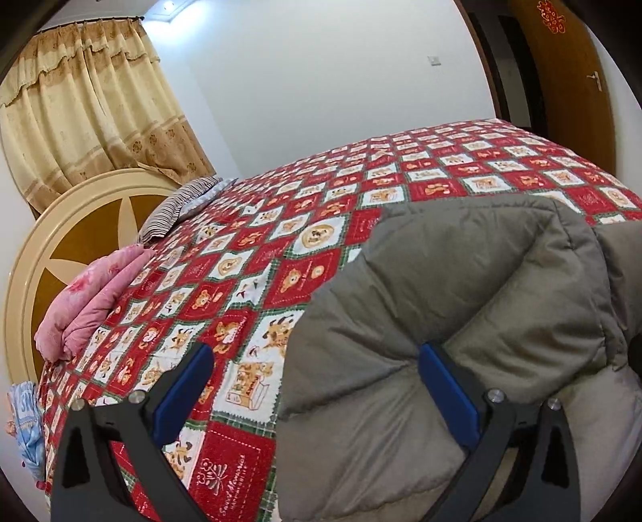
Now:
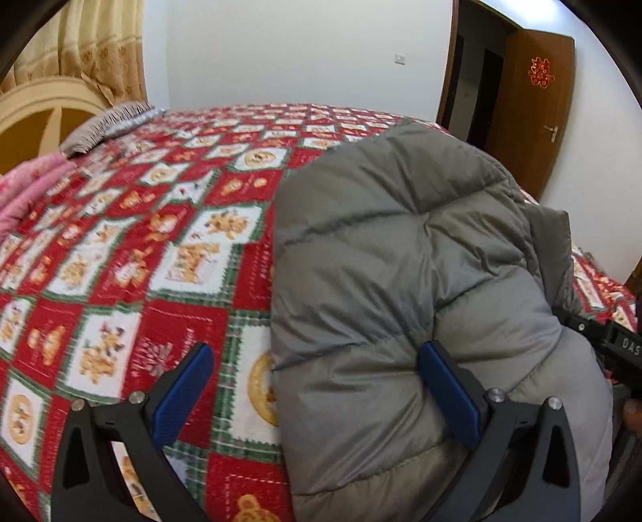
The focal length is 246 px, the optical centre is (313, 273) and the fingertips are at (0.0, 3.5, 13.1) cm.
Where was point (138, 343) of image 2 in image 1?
[200, 460]
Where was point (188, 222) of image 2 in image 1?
[248, 331]
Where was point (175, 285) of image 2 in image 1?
[233, 409]
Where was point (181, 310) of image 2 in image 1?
[236, 436]
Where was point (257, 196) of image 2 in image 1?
[313, 291]
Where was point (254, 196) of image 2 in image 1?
[310, 293]
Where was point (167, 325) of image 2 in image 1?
[224, 448]
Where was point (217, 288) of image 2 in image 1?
[267, 417]
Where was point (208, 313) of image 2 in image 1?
[258, 442]
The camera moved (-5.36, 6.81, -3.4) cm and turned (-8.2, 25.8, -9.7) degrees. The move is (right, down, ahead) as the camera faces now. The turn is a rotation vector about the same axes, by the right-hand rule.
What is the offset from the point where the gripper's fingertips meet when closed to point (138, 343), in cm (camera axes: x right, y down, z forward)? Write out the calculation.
Same point in image 1: (200, 460)
Lens distortion: too large to triangulate
Depth by eye: about 14.4 cm
Right of the camera: about -13.1 cm
Down from the camera: about 5.2 cm
Offset = (right, down, depth) - fingertips = (-13.1, 5.2, 14.4) - (0.0, 3.5, 13.1) = (-13.1, 1.7, 1.3) cm
Between the fingers? no
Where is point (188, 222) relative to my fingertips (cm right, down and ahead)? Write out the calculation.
Same point in image 1: (248, 331)
Lens distortion: too large to triangulate
Depth by eye: about 25.3 cm
Right of the camera: about -14.4 cm
Down from the camera: about -5.9 cm
Offset = (right, down, depth) - fingertips = (-14.4, -5.9, 25.3) - (0.0, 3.5, 13.1) = (-14.4, -9.4, 12.2) cm
Between the fingers? no
